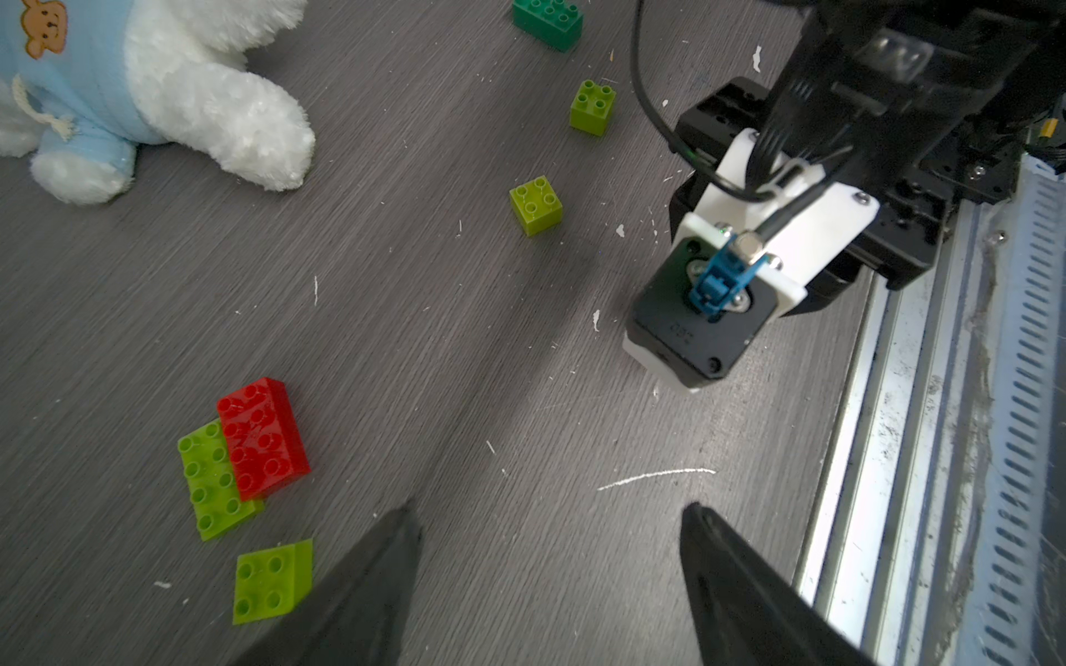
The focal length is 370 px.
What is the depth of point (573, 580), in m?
0.225
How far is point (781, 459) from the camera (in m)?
0.249
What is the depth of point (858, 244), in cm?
13.6
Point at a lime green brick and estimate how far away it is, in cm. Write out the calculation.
Pixel: (220, 509)
Endpoints: (186, 435), (235, 525)
Apparent span = √((235 − 186)² + (525 − 435)²) = 102 px
Actual span ≈ 6.4 cm
Depth = focal length × actual span ÷ apparent span = 370 × 6.4 ÷ 102 = 23.2 cm
